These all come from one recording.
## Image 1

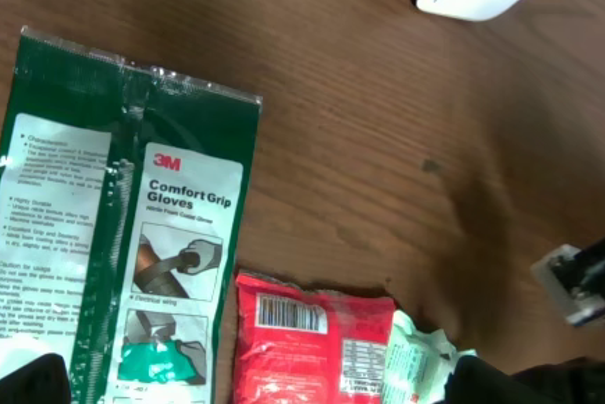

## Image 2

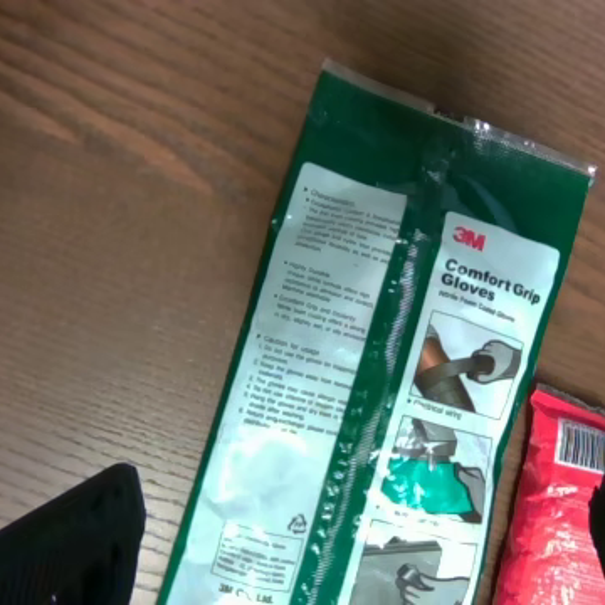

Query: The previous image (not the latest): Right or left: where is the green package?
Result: left
